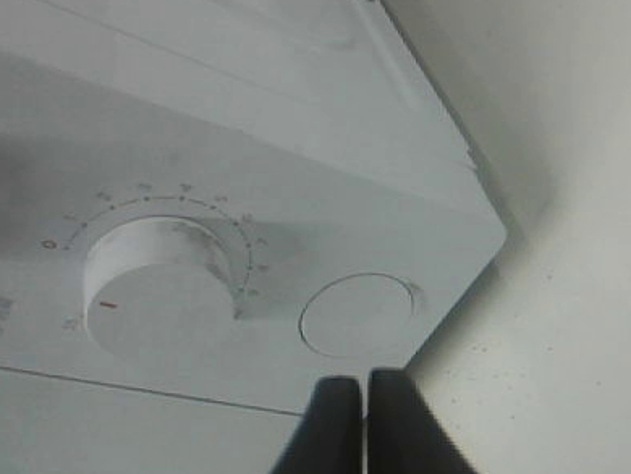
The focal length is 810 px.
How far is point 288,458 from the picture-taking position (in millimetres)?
93

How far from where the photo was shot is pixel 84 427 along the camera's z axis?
0.250 meters

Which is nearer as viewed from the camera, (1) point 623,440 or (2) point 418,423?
(2) point 418,423

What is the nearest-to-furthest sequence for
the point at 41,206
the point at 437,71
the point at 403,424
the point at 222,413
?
the point at 403,424 < the point at 41,206 < the point at 222,413 < the point at 437,71

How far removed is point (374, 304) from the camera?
0.794 ft

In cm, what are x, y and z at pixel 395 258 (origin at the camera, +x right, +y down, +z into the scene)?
(2.3, 0.6, 23.2)

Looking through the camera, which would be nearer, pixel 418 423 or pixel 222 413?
pixel 418 423

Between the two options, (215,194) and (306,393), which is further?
(306,393)

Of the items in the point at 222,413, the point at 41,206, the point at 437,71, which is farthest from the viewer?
the point at 437,71

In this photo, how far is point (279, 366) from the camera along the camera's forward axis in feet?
0.823

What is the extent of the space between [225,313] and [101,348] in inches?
1.29

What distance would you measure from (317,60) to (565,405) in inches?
4.98

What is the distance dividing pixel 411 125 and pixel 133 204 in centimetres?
9.7

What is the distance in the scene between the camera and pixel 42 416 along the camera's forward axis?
0.243 metres

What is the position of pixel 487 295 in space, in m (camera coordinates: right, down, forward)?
(0.057, 0.019, 0.267)

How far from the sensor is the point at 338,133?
0.223 m

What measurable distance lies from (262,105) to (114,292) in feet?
0.197

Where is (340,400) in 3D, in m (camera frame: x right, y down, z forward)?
(0.003, 0.021, 0.107)

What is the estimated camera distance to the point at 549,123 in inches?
10.56

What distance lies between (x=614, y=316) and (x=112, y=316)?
5.26 inches

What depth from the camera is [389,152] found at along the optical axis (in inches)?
9.12

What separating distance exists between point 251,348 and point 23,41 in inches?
4.34

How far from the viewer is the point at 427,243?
0.760 ft
